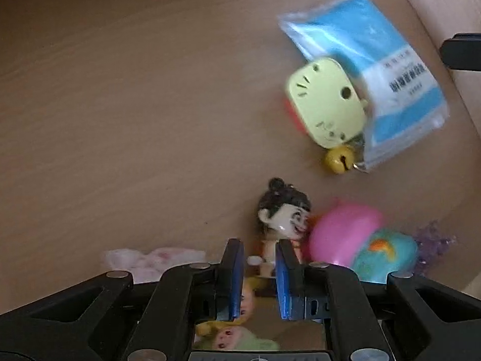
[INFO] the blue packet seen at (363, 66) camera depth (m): 0.239
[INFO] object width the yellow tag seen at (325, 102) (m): 0.041
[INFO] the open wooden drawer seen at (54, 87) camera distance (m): 0.202
